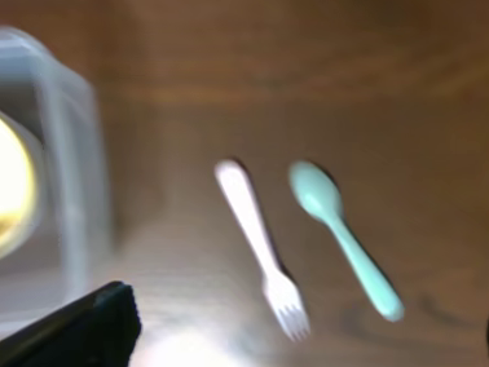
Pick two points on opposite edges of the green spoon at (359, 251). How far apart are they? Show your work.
Real size ≈ 16.8 cm
Opposite edges: (295, 163), (403, 312)
Size in the image = √((403 − 295)² + (312 − 163)²) = 184 px
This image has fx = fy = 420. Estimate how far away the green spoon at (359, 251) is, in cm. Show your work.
Depth = focal length × real size / size in the image = 420 × 16.8 / 184 = 38.3 cm
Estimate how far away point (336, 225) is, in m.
0.372
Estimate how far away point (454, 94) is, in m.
0.383
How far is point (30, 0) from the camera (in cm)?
34.4
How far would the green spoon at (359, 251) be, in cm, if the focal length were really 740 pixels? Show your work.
Depth = focal length × real size / size in the image = 740 × 16.8 / 184 = 67.6 cm
